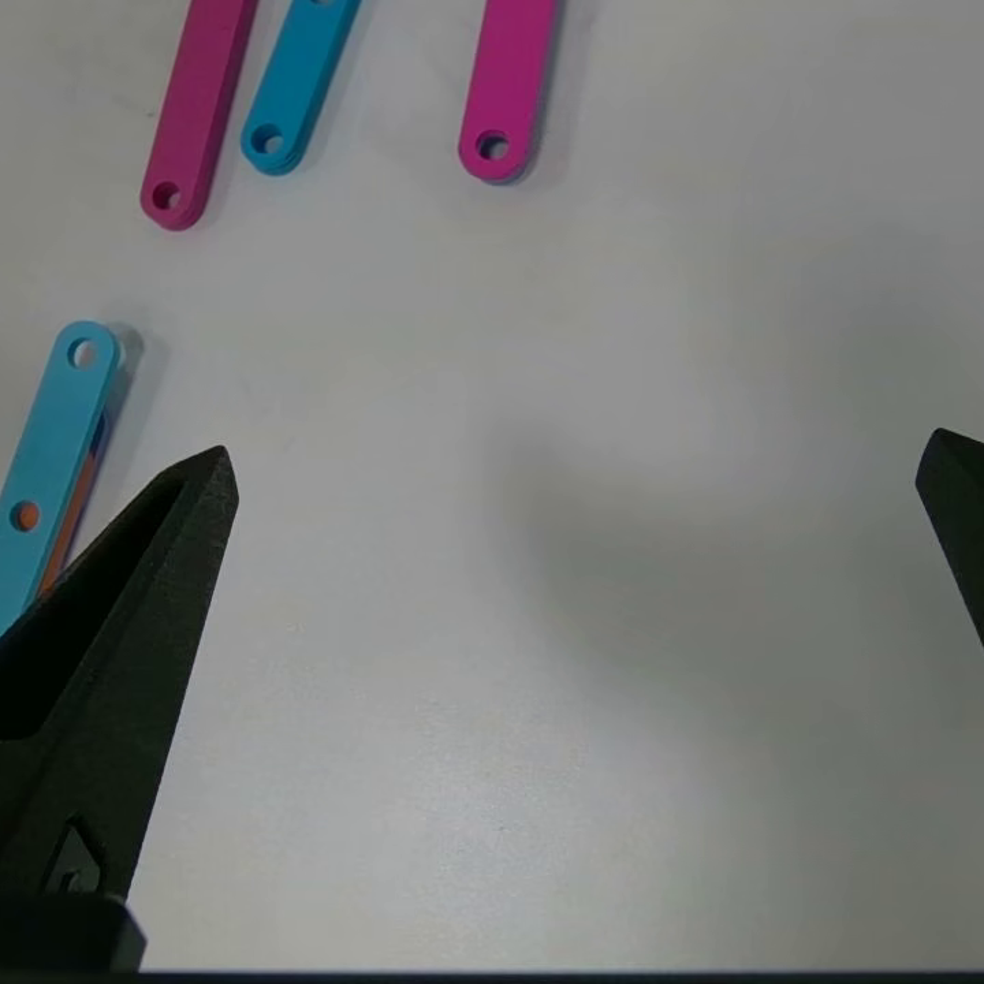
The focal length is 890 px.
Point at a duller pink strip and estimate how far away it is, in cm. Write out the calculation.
Position in the image: (524, 49)
Edge pixels: (471, 82), (541, 94)
Size in pixels = √((541 - 471)² + (94 - 82)²) = 71 px
Physical size ≈ 2.0 cm
Depth = focal length × physical size / size in pixels = 890 × 2.0 / 71 = 25.1 cm
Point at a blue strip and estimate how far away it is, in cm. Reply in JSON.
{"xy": [69, 407], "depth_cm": 25.7}
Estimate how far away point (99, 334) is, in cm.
25.8
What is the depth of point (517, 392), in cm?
25.1
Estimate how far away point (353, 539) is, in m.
0.251
